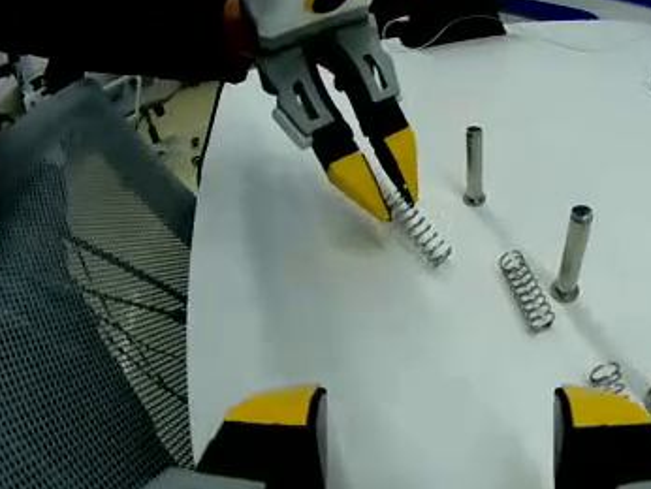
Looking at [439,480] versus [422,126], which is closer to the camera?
[439,480]

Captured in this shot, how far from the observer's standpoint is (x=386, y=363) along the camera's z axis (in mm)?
191

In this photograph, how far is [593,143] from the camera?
0.980 feet

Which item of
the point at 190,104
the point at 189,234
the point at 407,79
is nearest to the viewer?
the point at 189,234

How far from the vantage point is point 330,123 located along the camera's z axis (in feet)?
0.75

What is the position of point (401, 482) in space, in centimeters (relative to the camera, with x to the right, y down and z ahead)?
(2.4, 10.0, 14.3)

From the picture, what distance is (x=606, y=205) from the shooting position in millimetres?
234

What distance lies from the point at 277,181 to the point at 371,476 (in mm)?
262

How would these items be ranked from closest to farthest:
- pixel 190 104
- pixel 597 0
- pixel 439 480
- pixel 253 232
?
pixel 439 480 → pixel 253 232 → pixel 597 0 → pixel 190 104

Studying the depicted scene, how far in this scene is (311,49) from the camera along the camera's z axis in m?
0.23

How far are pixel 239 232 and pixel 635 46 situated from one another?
0.83 metres

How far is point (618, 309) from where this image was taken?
17.2 centimetres

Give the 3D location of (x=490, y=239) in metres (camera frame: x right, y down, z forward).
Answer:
(0.105, -0.002, 0.239)

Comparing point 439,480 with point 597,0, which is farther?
point 597,0

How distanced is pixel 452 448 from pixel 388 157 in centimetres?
17.0

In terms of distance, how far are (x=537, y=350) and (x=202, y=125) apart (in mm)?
3096

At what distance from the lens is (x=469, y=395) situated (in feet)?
0.54

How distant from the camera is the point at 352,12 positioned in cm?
21.0

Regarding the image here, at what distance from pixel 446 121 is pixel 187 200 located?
0.28m

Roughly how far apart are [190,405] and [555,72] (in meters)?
0.58

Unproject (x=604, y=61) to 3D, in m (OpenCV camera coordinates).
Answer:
(0.449, -0.307, 0.486)

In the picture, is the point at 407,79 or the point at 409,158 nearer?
the point at 409,158

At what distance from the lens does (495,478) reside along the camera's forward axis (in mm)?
133
